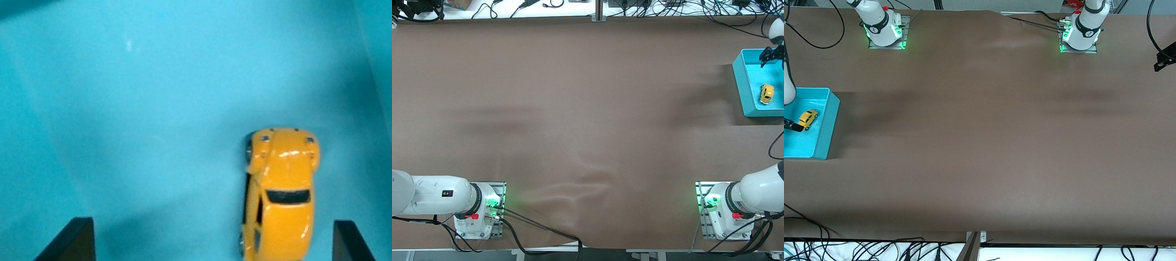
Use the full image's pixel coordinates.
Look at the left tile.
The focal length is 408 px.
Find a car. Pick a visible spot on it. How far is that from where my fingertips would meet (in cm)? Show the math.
Where the fingertips would meet: pixel (217, 230), depth: about 16.4 cm
Car: pixel (280, 214), depth: about 24.5 cm
Forward = object depth - fingertip depth = 24.5 - 16.4 = 8.1 cm
Right of the fingertips: about 3.2 cm
Down from the fingertips: about 2.0 cm
Total distance = sqrt(forward^2 + right^2 + down^2) = sqrt(8.1^2 + 3.2^2 + 2.0^2) = 8.9 cm
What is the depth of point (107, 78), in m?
0.26
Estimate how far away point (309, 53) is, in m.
0.28
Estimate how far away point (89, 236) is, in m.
0.15
